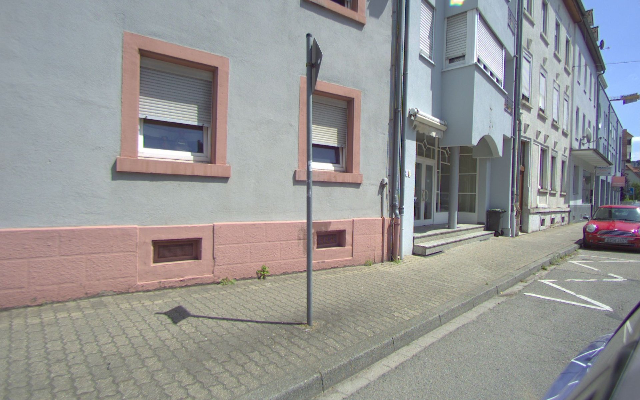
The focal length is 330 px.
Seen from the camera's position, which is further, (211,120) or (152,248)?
(211,120)

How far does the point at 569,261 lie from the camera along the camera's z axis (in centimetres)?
795

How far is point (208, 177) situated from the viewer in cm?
483

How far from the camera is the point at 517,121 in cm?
1175

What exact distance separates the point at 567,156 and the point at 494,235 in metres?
10.7

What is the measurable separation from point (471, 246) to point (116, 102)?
8.45m

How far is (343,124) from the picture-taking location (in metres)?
6.39

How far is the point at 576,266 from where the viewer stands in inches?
294

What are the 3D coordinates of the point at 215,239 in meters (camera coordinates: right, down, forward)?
(-1.46, 0.60, 4.83)

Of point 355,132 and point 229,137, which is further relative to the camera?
point 355,132

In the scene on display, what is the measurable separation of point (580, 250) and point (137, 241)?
1172 centimetres

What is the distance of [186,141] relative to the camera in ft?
16.6

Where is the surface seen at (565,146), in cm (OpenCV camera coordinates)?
(1323, -256, 1755)

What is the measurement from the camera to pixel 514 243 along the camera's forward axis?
9.64m

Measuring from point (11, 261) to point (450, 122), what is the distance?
343 inches

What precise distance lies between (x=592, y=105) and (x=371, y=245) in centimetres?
2518

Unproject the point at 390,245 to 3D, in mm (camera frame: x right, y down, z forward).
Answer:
(1530, 983, 6795)

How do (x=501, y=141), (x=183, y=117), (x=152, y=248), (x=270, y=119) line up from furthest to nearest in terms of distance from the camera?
1. (x=501, y=141)
2. (x=270, y=119)
3. (x=183, y=117)
4. (x=152, y=248)

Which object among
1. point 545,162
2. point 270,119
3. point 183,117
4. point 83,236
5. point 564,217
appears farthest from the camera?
point 564,217

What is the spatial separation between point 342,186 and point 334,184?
0.64 ft

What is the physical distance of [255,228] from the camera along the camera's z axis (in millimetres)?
5170

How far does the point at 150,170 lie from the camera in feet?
14.4

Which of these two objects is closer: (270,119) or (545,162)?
(270,119)
